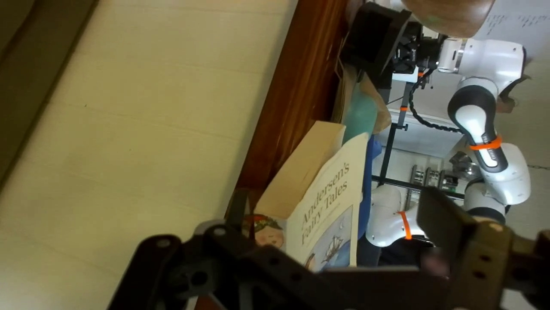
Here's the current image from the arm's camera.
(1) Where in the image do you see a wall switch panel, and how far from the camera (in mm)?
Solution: Not in this picture.
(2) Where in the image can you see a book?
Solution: (316, 195)
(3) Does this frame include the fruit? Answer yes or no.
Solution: No.
